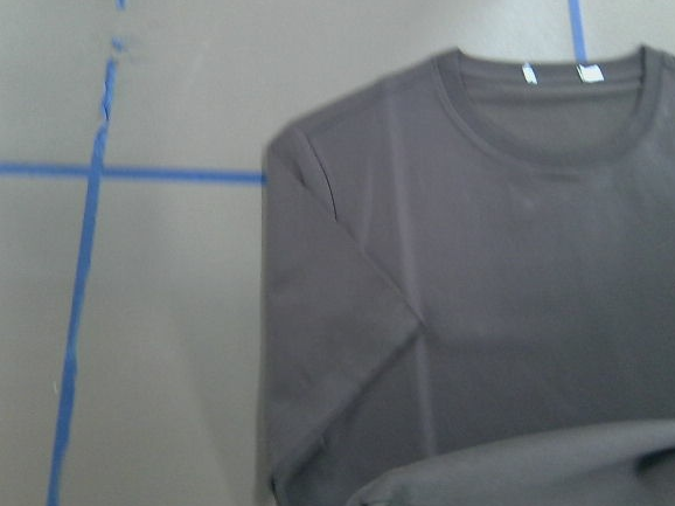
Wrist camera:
### I'd like the distance from the camera to pixel (335,212).
A: 0.156 m
B: 0.257 m
C: 0.704 m
D: 0.426 m
D

### How far off is pixel (46,173) from whoever took this picture?
A: 0.217 m
B: 0.419 m
C: 0.112 m
B

### Camera distance of pixel (41,88)?
A: 0.435 m
B: 2.103 m
C: 0.956 m
D: 4.624 m
A

### How far does the camera sit from pixel (346,180)?
A: 0.211 m
B: 0.432 m
B

### Estimate depth: pixel (28,187).
A: 0.889 m
B: 0.416 m
B

